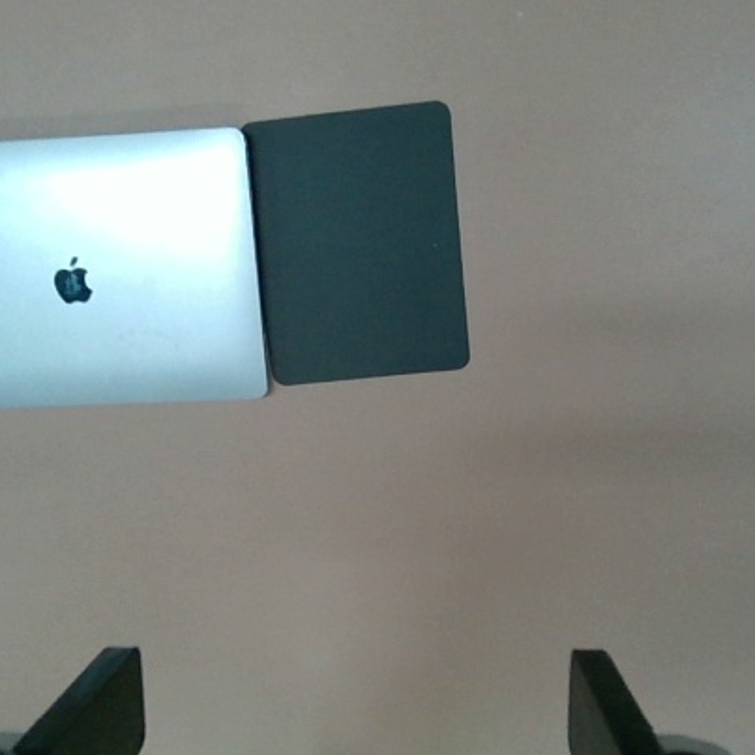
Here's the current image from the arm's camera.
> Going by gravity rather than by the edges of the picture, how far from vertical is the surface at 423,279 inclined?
around 89°
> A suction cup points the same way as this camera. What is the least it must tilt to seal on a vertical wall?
around 78°
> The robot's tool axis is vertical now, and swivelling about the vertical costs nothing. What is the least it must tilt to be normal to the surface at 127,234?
around 1°
